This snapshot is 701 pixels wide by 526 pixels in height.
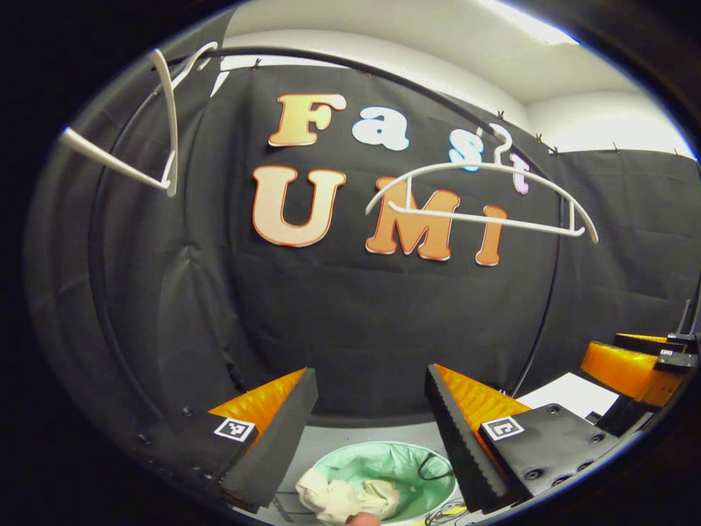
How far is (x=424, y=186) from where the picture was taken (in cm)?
82.3

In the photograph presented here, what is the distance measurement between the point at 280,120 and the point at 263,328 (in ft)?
2.933

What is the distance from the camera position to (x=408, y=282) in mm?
836

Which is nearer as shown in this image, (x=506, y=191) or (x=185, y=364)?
(x=185, y=364)

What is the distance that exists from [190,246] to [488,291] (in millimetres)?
1187

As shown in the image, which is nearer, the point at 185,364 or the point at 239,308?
the point at 185,364

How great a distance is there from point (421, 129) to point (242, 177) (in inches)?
29.35

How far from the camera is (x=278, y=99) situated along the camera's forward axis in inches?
26.59

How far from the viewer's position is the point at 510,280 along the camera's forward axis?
851 mm

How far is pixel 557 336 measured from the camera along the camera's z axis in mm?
746

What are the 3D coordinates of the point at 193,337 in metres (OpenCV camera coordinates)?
(-0.559, 0.288, 0.645)

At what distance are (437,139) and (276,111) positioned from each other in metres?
0.669

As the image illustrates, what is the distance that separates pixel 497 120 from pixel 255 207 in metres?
1.233

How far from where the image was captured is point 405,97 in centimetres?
77.2

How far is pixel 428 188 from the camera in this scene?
0.826 meters

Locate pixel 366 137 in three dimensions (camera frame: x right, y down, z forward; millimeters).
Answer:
(53, -550, 783)

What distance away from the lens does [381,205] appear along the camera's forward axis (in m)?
0.803

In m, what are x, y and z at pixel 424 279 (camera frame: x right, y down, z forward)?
(0.277, 0.070, 0.842)

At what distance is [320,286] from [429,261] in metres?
0.417

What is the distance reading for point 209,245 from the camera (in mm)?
746
